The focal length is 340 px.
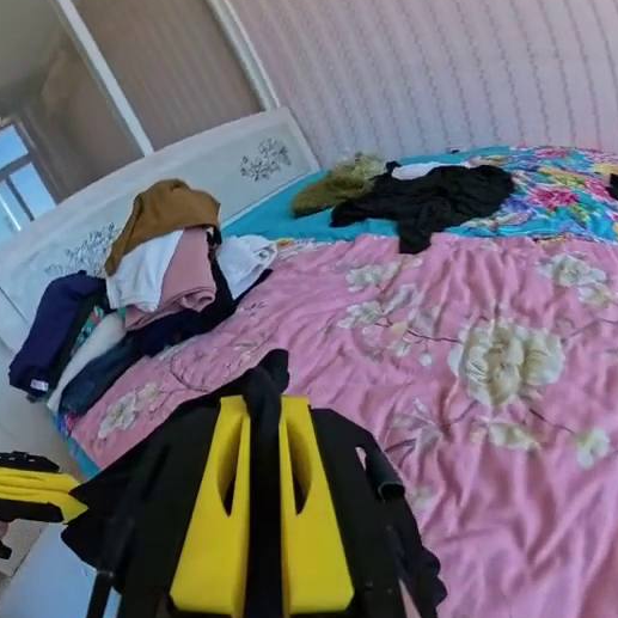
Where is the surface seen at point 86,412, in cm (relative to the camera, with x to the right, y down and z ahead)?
(-77.1, 33.0, 96.0)

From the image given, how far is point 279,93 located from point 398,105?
105.7 cm

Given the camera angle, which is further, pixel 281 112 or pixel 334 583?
pixel 281 112

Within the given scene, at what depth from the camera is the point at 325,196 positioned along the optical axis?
6.215 feet

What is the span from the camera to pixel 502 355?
0.624 metres

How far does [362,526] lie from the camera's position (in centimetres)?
6.4

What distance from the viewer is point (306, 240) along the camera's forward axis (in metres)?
1.531

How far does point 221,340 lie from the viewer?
3.334ft

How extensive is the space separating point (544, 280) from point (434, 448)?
55.5 centimetres

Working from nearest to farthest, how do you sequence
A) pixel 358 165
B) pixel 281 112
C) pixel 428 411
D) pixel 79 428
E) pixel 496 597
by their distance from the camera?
1. pixel 496 597
2. pixel 428 411
3. pixel 79 428
4. pixel 358 165
5. pixel 281 112

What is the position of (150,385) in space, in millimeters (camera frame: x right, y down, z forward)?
(-477, 216, 918)

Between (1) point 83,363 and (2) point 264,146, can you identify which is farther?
(2) point 264,146

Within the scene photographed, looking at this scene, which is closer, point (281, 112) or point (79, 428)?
point (79, 428)

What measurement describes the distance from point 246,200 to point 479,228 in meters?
1.728

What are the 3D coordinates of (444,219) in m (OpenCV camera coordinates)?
(0.502, -0.346, 1.226)

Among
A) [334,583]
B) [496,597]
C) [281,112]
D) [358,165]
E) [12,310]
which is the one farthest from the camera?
[281,112]

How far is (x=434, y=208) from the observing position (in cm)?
130.4

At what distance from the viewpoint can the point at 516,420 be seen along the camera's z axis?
48.9 cm

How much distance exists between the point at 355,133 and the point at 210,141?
1147mm

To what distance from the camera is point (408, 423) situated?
55.2 centimetres

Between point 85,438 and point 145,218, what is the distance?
30.05 inches

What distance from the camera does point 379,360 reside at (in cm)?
72.5

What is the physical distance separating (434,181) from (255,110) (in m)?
1.895
